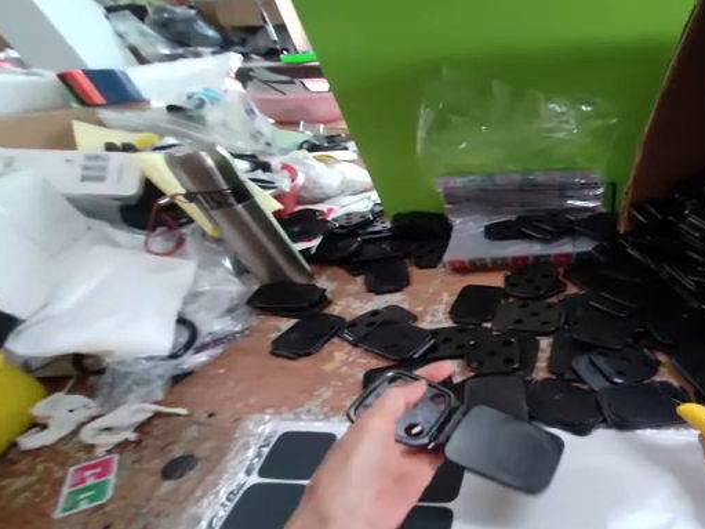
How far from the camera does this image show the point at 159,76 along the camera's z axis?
1.82 m

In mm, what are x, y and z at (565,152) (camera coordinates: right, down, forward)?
(280, -212, 577)

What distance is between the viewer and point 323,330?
578mm

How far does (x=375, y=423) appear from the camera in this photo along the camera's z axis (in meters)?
0.25

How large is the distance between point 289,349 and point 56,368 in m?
0.23

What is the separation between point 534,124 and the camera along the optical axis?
56.8cm

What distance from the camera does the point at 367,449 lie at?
239 millimetres

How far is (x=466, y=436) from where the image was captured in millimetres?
268

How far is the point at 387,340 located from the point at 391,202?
1.097ft

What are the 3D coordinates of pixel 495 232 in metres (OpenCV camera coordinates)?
(0.198, -0.068, 0.631)

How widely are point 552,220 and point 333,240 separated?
35.7cm

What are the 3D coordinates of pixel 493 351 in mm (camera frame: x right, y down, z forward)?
(137, 118, 435)

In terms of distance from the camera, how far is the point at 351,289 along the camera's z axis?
660mm

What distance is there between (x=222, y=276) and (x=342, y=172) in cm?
42.8

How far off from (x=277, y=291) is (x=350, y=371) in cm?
22.0

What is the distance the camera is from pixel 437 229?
27.73 inches

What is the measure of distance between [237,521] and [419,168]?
0.57m

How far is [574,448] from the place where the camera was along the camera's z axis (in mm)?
308
